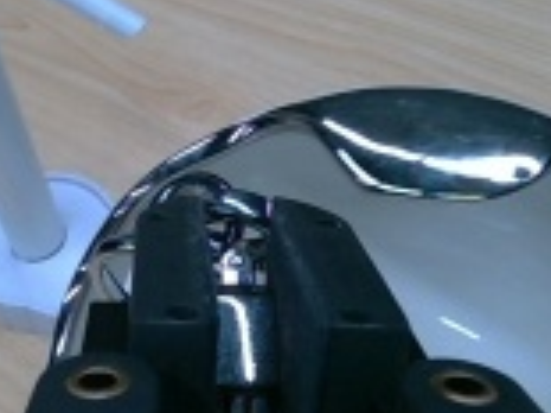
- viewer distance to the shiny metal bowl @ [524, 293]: 18.7 centimeters
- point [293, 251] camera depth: 9.6 centimeters
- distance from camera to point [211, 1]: 36.0 centimeters
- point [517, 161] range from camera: 13.7 centimeters
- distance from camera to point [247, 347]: 9.7 centimeters
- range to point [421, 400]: 7.2 centimeters
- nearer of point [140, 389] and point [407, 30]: point [140, 389]
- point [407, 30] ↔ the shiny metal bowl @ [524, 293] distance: 18.0 centimeters
